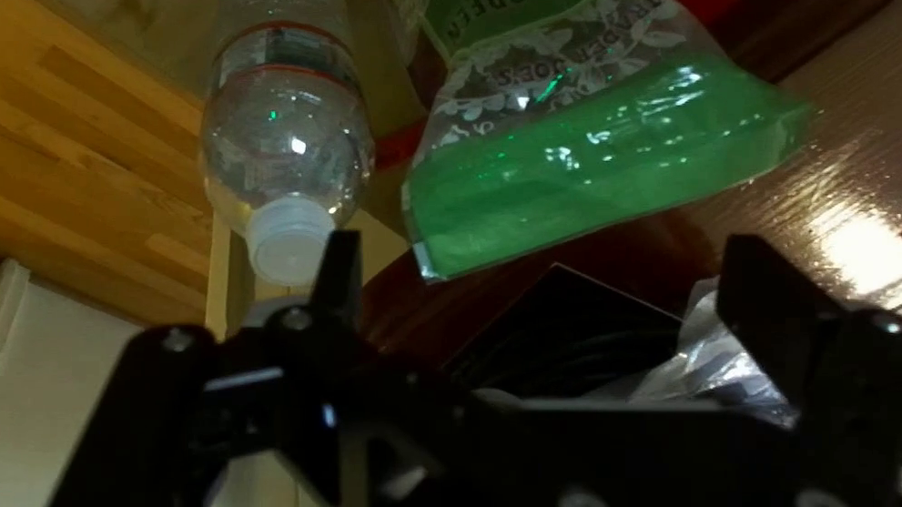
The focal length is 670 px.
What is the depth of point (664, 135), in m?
0.20
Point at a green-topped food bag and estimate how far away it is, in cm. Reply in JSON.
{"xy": [603, 121], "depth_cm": 20.4}
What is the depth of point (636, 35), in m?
0.22
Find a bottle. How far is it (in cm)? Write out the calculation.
Location: (287, 144)
Edges: (205, 108), (367, 121)
Span in pixels = √((367 - 205)² + (121 - 108)²) = 163 px
True span ≈ 5.7 cm
Distance = focal length · true span / span in pixels = 670 · 5.7 / 163 = 23.4 cm
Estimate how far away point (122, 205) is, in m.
1.53
